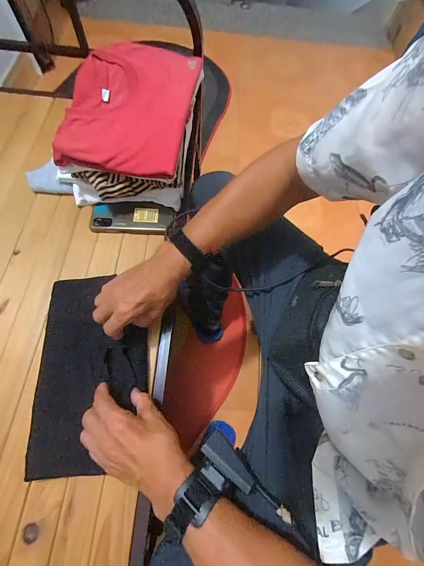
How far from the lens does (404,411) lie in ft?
0.72

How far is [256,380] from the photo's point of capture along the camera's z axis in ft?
2.57

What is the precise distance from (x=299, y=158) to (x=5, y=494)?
0.58 metres

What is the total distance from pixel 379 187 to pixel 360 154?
0.121ft

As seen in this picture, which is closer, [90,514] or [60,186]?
[90,514]

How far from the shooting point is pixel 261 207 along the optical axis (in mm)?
336

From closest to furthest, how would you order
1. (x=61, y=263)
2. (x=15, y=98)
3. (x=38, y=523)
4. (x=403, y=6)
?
(x=38, y=523)
(x=61, y=263)
(x=15, y=98)
(x=403, y=6)

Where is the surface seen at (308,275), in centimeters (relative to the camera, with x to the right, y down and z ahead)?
(16.2, -1.3, 42.4)

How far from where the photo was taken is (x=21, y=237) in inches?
19.83

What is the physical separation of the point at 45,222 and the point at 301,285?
0.51m

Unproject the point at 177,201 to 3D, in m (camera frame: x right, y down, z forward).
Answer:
(-0.071, -0.168, 0.523)

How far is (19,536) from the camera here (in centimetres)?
33.0

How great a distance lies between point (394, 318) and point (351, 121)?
189mm

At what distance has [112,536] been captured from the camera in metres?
0.34

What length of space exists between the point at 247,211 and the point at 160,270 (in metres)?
0.14

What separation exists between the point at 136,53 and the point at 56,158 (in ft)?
0.94

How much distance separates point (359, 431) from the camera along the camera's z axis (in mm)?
265

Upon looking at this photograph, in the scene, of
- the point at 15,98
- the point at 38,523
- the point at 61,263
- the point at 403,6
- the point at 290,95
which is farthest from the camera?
the point at 403,6

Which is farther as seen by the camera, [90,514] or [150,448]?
[90,514]

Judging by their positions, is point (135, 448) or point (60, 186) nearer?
point (135, 448)

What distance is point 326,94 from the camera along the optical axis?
1.35 metres

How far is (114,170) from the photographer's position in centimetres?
44.0

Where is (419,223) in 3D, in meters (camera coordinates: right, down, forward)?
(0.142, -0.041, 0.173)
